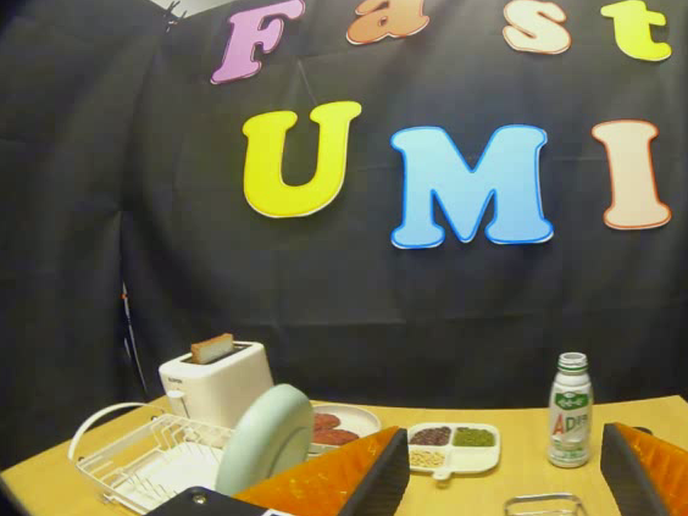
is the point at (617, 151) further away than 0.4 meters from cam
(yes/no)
yes
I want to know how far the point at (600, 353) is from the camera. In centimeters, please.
Maybe 70.5 centimeters.
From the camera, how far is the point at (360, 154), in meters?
The depth is 0.892 meters.
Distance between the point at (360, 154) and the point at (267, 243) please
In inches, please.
Roughly 12.3 inches.
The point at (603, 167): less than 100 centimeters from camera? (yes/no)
yes
